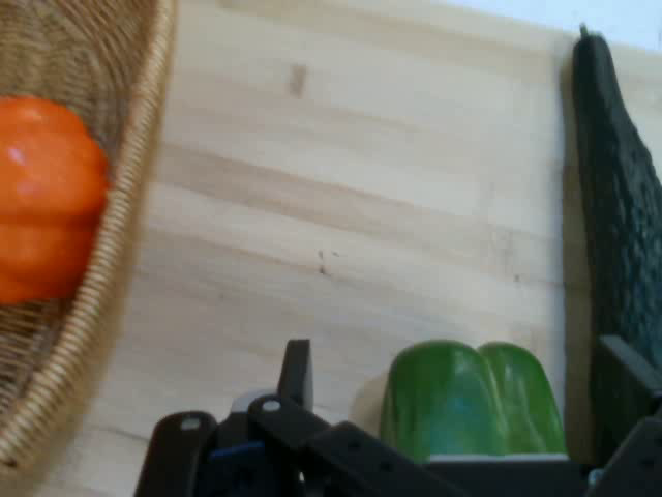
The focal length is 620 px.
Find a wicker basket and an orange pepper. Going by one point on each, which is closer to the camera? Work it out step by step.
Wicker basket: at (93, 56), depth ≈ 33.2 cm
Orange pepper: at (54, 168), depth ≈ 23.3 cm
Depths: 23.3 < 33.2
Answer: orange pepper
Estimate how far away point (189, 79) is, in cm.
34.7
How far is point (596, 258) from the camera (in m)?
0.290
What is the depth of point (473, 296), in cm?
29.9
